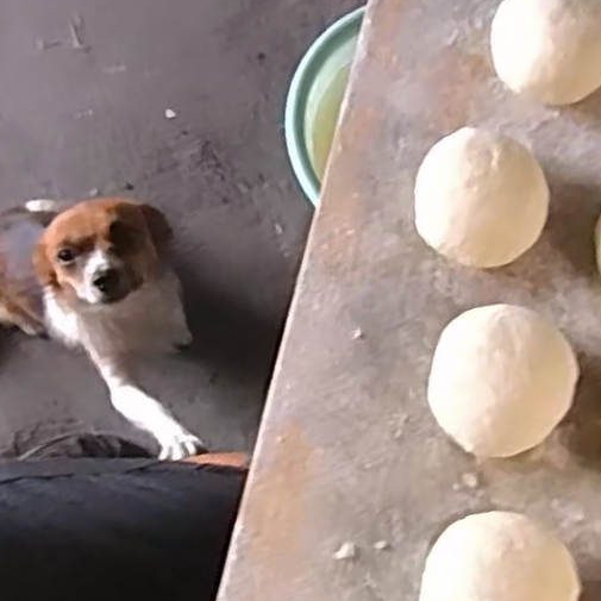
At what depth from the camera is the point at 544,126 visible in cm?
43.8

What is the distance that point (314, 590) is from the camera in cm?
37.6

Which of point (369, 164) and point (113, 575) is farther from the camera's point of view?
point (113, 575)

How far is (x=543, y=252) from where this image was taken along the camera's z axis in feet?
1.377

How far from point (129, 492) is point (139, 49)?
0.830m

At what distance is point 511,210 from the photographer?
0.392 meters

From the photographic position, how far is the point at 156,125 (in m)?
1.184

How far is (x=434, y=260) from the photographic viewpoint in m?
0.416

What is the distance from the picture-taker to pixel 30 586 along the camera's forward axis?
1.667 feet

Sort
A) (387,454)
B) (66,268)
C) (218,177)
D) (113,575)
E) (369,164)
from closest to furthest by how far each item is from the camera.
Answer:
(387,454) < (369,164) < (113,575) < (66,268) < (218,177)

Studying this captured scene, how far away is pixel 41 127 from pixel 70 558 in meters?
0.807

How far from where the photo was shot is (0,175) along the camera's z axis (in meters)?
1.163

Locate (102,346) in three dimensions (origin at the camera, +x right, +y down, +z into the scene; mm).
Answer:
(-191, 45, 828)

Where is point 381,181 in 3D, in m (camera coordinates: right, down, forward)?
(0.042, -0.062, 0.432)

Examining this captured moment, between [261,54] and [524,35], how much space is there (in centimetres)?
84.7

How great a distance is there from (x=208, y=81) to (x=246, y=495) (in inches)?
36.17

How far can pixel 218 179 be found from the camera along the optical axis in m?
1.168

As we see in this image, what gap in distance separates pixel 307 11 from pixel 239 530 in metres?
0.999

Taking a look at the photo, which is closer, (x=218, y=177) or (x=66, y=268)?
(x=66, y=268)

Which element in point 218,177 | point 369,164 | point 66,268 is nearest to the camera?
point 369,164

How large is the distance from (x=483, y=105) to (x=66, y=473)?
35.2 centimetres

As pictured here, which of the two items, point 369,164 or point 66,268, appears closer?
point 369,164

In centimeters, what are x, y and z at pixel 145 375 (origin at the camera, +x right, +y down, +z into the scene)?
(-19.5, 9.5, 108.1)
